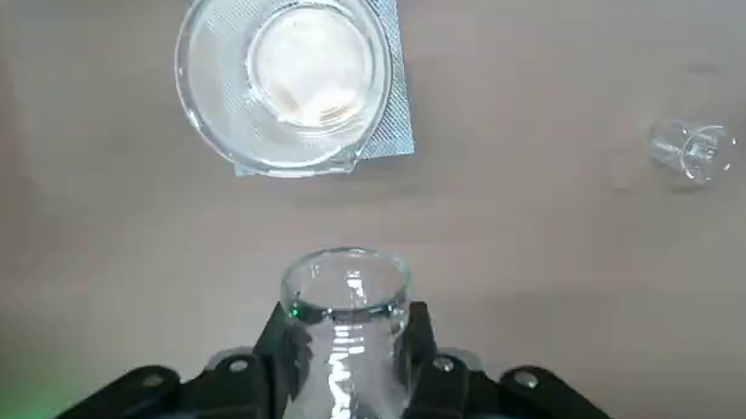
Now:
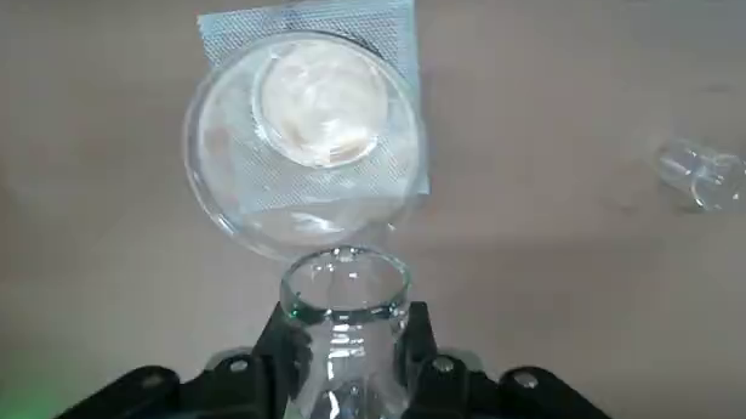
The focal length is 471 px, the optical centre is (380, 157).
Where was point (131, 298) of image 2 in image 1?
[138, 281]
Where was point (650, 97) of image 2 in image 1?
[636, 77]
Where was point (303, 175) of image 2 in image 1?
[295, 135]
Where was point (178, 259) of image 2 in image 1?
[184, 242]
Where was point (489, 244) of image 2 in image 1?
[485, 226]
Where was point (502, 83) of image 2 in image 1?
[491, 65]
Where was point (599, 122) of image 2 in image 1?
[587, 102]
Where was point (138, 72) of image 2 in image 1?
[148, 60]
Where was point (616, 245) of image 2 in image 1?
[612, 227]
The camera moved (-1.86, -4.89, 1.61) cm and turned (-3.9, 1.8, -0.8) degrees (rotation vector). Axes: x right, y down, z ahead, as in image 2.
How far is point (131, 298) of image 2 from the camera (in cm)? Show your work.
In image 1: (138, 281)
Lens distortion: small
With the camera's turn undone = (138, 281) rotated by (3.9, -1.8, 0.8) degrees = (121, 246)
Parallax in y = 246 − 298 = -52 px
Pixels from centre = 246 − 157 = 89 px
Depth = (focal length × move down − pixels from centre × move ahead) / parallax = (471 × (-4.89) − 89 × 1.61) / (-52) = (-2303.19 − 143.29) / (-52) = -2446.48 / (-52) = 47.0 cm
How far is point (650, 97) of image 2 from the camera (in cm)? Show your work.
In image 1: (636, 77)
Lens distortion: small
With the camera's turn undone = (636, 77) rotated by (3.9, -1.8, 0.8) degrees = (622, 49)
Parallax in y = 49 − 97 = -48 px
Pixels from centre = 49 − 157 = -108 px
Depth = (focal length × move down − pixels from centre × move ahead) / parallax = (471 × (-4.89) − (-108) × 1.61) / (-48) = (-2303.19 − (-173.88)) / (-48) = -2129.31 / (-48) = 44.4 cm
